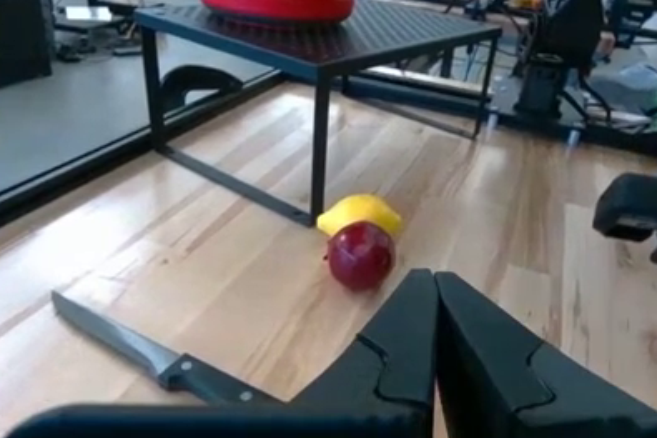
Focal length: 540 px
Question: With x set to the knife at x=183, y=373's center column, would img[:, :x] contain the yellow lemon at x=361, y=207's center?
A. no B. yes
Answer: A. no

Question: Which way would a fan aimed from the knife at x=183, y=373 at the red fruit at x=361, y=250 push the air, right or left as seen by the camera?
A. left B. right
Answer: B. right

Question: Which would a lidar pulse from the camera bounce back from sooner: the yellow lemon at x=361, y=207 or the knife at x=183, y=373?
A. the knife B. the yellow lemon
Answer: A. the knife

